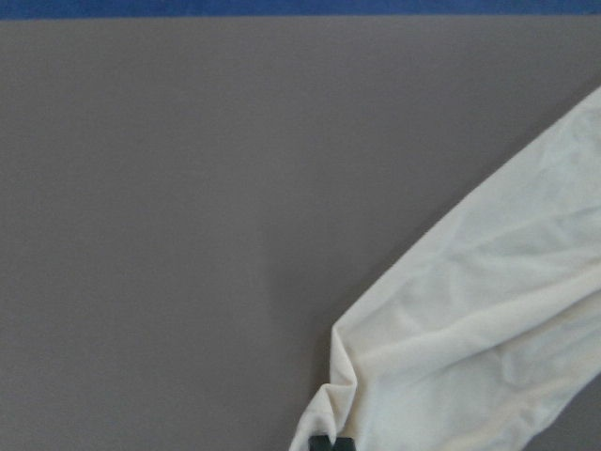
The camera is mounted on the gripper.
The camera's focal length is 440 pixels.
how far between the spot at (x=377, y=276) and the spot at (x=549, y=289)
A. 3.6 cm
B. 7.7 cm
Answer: B
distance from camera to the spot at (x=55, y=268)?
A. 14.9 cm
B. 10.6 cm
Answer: A
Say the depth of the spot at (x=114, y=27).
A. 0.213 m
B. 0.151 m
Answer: B
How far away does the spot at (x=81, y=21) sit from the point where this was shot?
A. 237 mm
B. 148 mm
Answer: B
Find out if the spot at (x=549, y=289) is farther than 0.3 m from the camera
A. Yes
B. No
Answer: B
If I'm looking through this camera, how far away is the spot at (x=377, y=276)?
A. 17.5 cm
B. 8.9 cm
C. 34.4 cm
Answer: A
